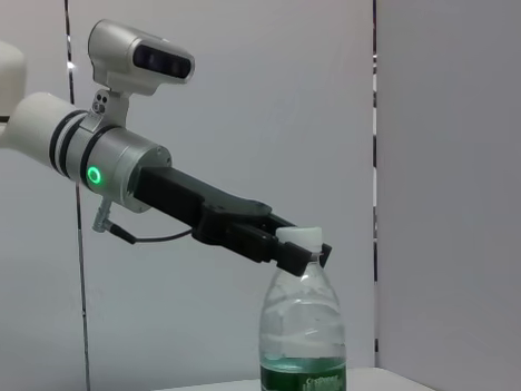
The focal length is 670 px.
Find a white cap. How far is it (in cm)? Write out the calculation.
Position in the image: (308, 238)
Opposite edges: (279, 240), (322, 240)
Size in pixels = 322 - 279 = 43 px
True size: about 3.0 cm
Depth = focal length * true size / size in pixels = 670 * 3.0 / 43 = 46.7 cm
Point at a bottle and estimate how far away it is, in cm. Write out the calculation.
Position in the image: (302, 334)
Opposite edges: (261, 357), (345, 356)
Size in pixels = sqrt((345 - 261)^2 + (357 - 356)^2) = 84 px
True size: about 6.0 cm
Depth = focal length * true size / size in pixels = 670 * 6.0 / 84 = 47.9 cm
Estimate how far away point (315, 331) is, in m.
0.47
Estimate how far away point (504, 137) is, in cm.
69.0
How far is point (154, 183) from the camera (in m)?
0.52
